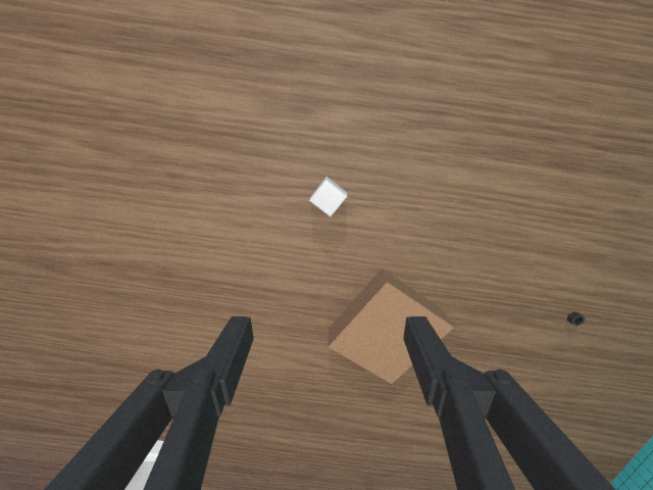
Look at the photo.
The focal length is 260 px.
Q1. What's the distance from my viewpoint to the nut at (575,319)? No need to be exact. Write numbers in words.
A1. Two hundred ninety-three millimetres.

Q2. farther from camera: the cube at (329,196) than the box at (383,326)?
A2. No.

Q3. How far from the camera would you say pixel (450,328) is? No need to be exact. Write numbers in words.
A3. Two hundred sixty-six millimetres.

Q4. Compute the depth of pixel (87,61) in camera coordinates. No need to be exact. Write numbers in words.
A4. Two hundred nineteen millimetres.

